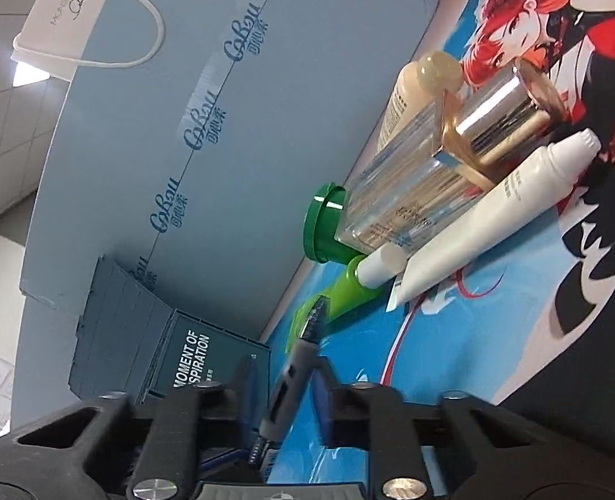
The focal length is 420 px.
Is pixel (151,246) nearer to the camera than pixel (437,255), or the other way round? Answer in JSON.
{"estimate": "pixel (437,255)"}
Is pixel (208,40) nearer to the camera than pixel (534,350), or the other way round? Answer in JSON.
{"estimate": "pixel (534,350)"}
Could you estimate how far pixel (273,129) is from the camera? Report lengths in meters. Answer in JSON.
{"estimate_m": 0.358}
